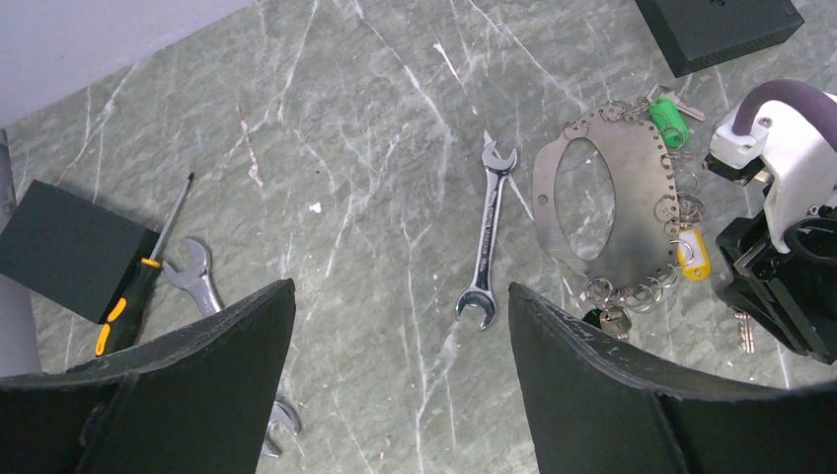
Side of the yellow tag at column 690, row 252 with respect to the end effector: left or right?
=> right
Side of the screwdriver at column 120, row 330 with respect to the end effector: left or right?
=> left
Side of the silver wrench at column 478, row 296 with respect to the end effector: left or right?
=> right
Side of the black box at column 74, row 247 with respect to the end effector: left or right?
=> left
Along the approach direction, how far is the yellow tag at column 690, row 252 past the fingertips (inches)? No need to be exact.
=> 5
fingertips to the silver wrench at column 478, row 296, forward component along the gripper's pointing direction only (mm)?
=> 116
